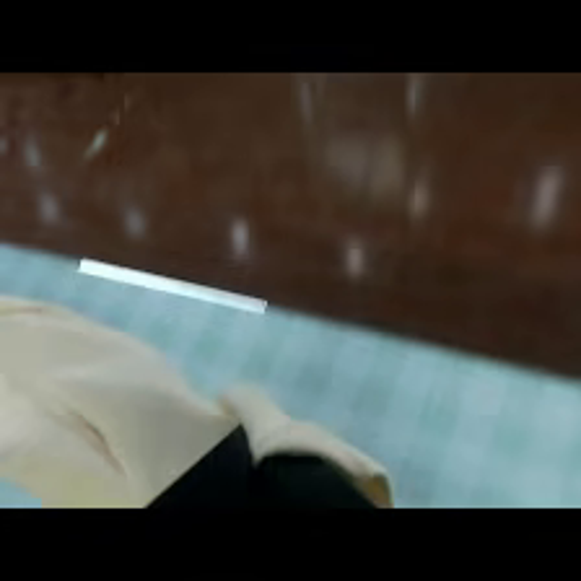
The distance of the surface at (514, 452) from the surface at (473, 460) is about 43mm.
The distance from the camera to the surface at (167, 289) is 863mm.
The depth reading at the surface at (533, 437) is 636mm.
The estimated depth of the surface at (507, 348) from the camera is 699mm.
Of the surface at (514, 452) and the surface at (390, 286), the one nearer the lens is the surface at (514, 452).
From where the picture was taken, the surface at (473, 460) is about 637mm away.
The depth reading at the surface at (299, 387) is 728mm.
